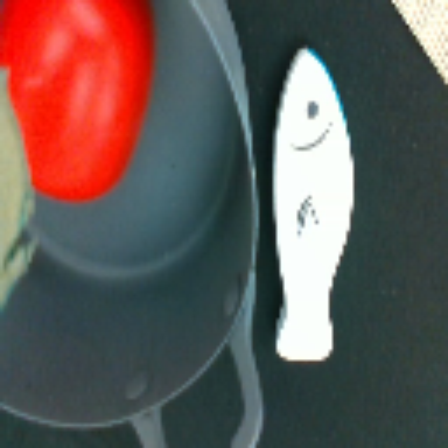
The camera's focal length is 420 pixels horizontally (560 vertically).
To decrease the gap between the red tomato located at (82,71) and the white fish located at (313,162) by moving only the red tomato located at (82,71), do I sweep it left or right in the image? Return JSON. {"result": "right"}
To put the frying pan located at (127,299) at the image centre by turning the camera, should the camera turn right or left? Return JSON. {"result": "left"}
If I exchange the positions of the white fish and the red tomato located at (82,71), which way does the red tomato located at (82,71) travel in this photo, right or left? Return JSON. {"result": "right"}
